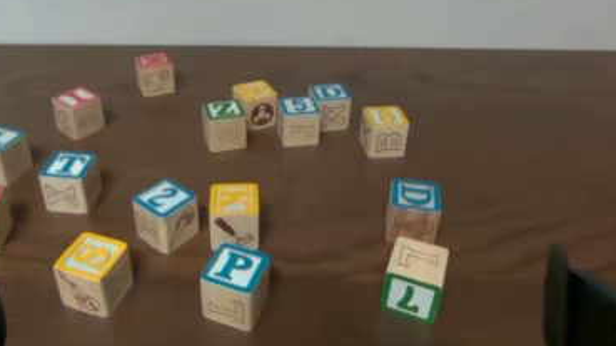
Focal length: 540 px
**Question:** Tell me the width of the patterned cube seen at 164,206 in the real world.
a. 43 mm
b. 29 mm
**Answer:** a

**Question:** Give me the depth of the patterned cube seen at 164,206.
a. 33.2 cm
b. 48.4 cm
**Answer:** a

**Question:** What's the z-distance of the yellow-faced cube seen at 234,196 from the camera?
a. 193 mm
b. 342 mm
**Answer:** b

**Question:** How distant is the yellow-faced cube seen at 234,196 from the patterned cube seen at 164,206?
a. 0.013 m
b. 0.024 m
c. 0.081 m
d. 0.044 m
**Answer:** d

